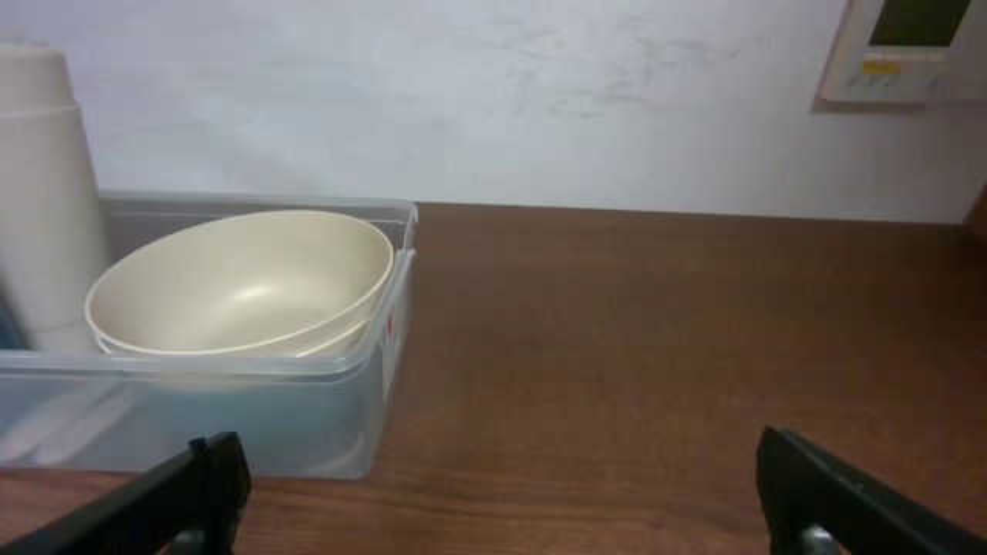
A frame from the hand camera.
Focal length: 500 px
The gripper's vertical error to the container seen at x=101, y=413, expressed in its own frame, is 0.092 m down.
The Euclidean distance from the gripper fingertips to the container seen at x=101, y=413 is 0.245 m.
